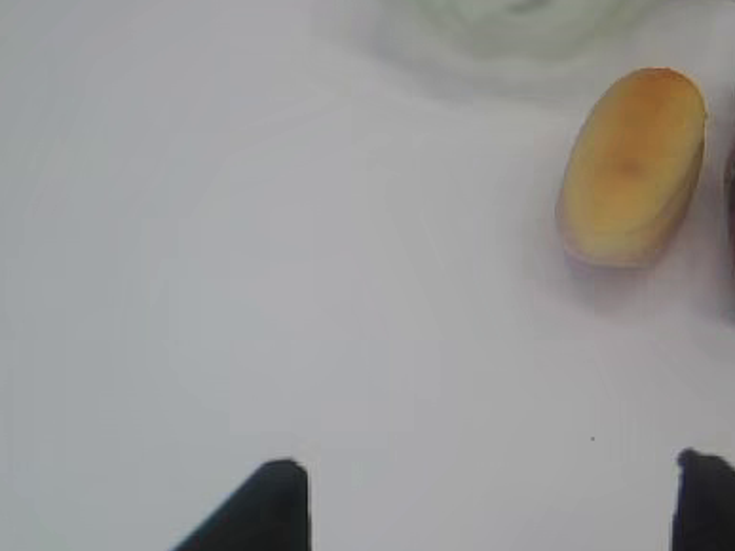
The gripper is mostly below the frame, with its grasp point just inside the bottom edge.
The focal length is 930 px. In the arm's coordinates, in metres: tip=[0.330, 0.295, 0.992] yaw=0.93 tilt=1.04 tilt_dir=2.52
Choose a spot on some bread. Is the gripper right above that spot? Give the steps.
Bread: pixel (629, 162)
Where the gripper would land: below the picture
Offset right in the picture ≈ 0.058 m
Offset up in the picture ≈ 0.243 m
Picture right, in the arm's axes = (cos(yaw), sin(yaw)) = (cos(0.93), sin(0.93)) = (0.598, 0.802)
Picture up, in the arm's axes = (-sin(yaw), cos(yaw)) = (-0.802, 0.598)
Move = offset right × picture right + offset up × picture up = 0.058 × (0.598, 0.802) + 0.243 × (-0.802, 0.598) = (-0.160, 0.192) m
Goal = tip + move = (0.330, 0.295) + (-0.160, 0.192) = (0.170, 0.487) m
Distance to move = √((-0.160)² + 0.192²) = 0.250 m
Lined up (within 0.02 m)? 0.250 ≥ 0.02, so no
